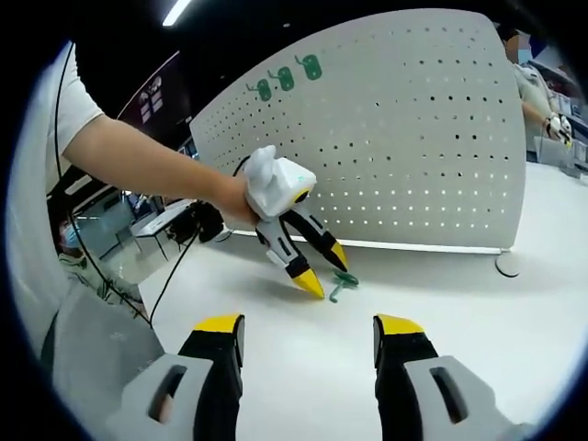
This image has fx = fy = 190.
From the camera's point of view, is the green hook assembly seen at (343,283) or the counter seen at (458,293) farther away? The green hook assembly, it's more distant.
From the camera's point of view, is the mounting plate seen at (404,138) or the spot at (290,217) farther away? The spot at (290,217), it's more distant.
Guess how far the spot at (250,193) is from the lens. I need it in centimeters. 22.8 cm from the camera.
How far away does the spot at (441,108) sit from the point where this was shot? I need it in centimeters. Looks like 16.5 cm.
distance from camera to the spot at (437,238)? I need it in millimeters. 254 mm.
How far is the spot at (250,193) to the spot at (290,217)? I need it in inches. approx 3.1 in
